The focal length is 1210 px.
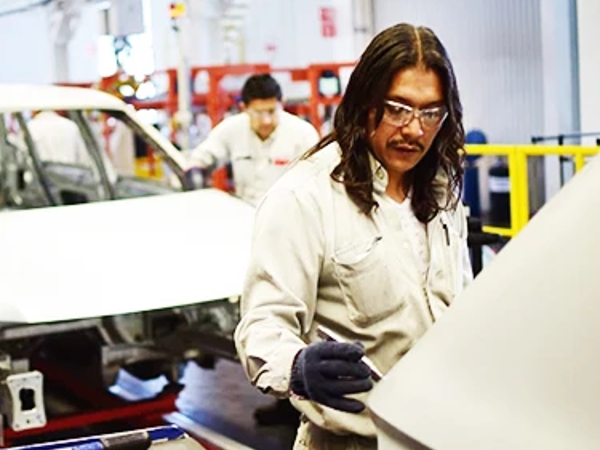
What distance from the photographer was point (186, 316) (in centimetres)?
582

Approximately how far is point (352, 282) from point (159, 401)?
3.35 metres

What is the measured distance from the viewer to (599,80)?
9454 millimetres

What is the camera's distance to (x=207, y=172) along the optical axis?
300 inches

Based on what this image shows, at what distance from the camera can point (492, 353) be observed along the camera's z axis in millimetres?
1553

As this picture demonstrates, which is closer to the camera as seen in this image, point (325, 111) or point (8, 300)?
point (8, 300)

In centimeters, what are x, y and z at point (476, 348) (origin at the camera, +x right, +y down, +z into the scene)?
(23, 16, 159)

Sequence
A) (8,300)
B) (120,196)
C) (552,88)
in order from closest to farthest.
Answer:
1. (8,300)
2. (120,196)
3. (552,88)

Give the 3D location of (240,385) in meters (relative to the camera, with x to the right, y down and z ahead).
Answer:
(-0.34, 0.93, 6.99)

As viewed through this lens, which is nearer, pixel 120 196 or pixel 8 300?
pixel 8 300

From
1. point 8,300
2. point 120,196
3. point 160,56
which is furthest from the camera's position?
point 160,56

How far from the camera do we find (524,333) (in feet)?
4.94

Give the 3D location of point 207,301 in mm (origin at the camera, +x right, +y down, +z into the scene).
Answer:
(-378, 313, 4909)

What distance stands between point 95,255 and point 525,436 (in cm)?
395

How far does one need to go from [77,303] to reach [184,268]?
556 mm

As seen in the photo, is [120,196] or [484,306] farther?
[120,196]

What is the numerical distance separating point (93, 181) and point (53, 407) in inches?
57.0

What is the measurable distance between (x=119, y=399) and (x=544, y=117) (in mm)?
8155

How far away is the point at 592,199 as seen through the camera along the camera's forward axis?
1476mm

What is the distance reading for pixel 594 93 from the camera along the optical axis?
950 cm

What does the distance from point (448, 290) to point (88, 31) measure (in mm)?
22298

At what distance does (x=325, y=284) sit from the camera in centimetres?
241

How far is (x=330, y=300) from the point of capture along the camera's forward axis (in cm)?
242
